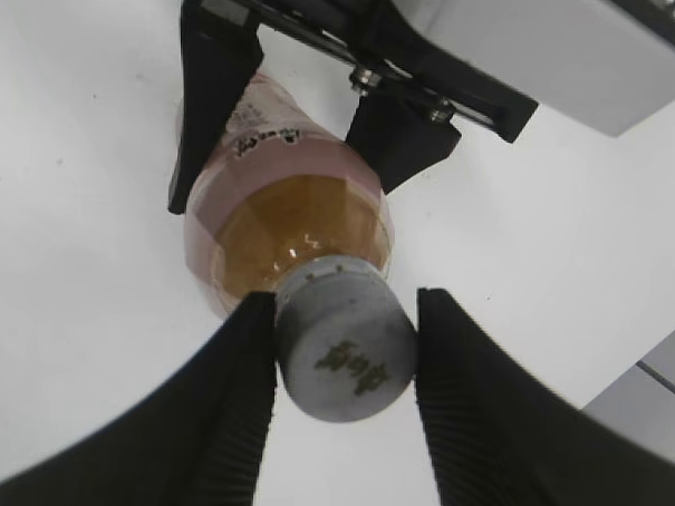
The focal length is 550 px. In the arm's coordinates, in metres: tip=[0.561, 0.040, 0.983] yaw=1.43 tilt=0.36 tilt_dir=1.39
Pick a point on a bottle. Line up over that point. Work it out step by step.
Bottle: at (296, 210)
Going straight down, the gripper lands at: (347, 333)
Gap right in the image ≈ -0.004 m
Gap up in the image ≈ 0.020 m
Image right, in the arm's axes = (cos(yaw), sin(yaw)) = (cos(1.43), sin(1.43)) = (0.140, 0.990)
Image up, in the arm's axes = (-sin(yaw), cos(yaw)) = (-0.990, 0.140)
Move = gap right · image right + gap up · image up = -0.004 · (0.140, 0.990) + 0.020 · (-0.990, 0.140) = (-0.020, -0.001) m
New position = tip + move = (0.561, 0.040) + (-0.020, -0.001) = (0.541, 0.039) m
Distance to move = √((-0.020)² + (-0.001)²) = 0.02002 m
Lined up to begin with (within 0.02 m)? 0.02002 ≥ 0.02, so no
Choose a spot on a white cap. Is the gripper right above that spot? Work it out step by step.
White cap: at (347, 356)
Going straight down, the gripper lands at: (347, 333)
Gap right in the image ≈ -0.005 m
Gap up in the image ≈ 0.004 m
Image right, in the arm's axes = (cos(yaw), sin(yaw)) = (cos(1.43), sin(1.43)) = (0.140, 0.990)
Image up, in the arm's axes = (-sin(yaw), cos(yaw)) = (-0.990, 0.140)
Move = gap right · image right + gap up · image up = -0.005 · (0.140, 0.990) + 0.004 · (-0.990, 0.140) = (-0.005, -0.004) m
New position = tip + move = (0.561, 0.040) + (-0.005, -0.004) = (0.556, 0.036) m
Distance to move = √((-0.005)² + (-0.004)²) = 0.006 m
Lined up (within 0.02 m)? 0.006 < 0.02, so yes
